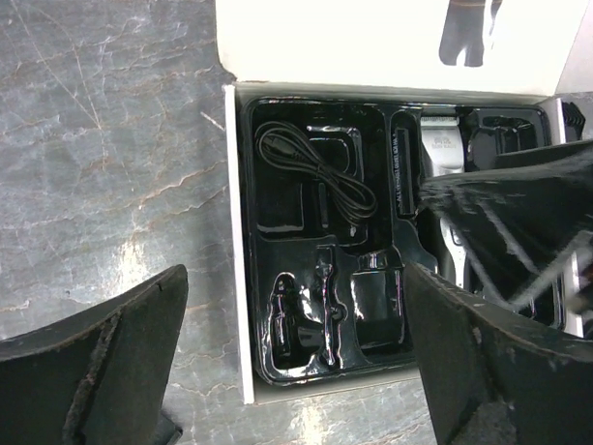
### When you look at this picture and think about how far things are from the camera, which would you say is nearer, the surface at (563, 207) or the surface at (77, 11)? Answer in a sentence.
Of the surface at (563, 207) and the surface at (77, 11), the camera is closer to the surface at (563, 207).

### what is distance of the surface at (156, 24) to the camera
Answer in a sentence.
As far as I can tell, the surface at (156, 24) is 0.294m from the camera.

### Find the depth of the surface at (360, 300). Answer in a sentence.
Seen from the camera, the surface at (360, 300) lies at a depth of 0.275m.

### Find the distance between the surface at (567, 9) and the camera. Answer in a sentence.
The surface at (567, 9) appears at a camera distance of 0.275m.

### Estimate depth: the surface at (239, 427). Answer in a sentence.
The distance between the camera and the surface at (239, 427) comes out to 0.292m.

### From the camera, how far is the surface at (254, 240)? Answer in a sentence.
The picture puts the surface at (254, 240) at a depth of 0.248m.

